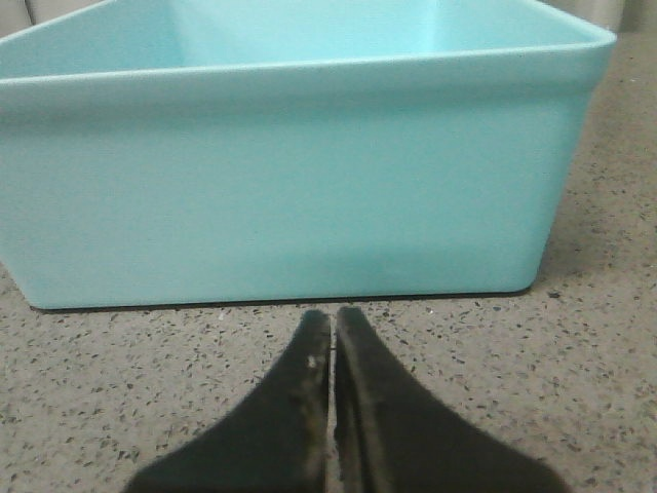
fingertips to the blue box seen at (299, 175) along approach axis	7.7 cm
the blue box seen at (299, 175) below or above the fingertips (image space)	above
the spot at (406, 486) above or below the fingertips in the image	below
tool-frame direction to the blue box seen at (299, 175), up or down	up
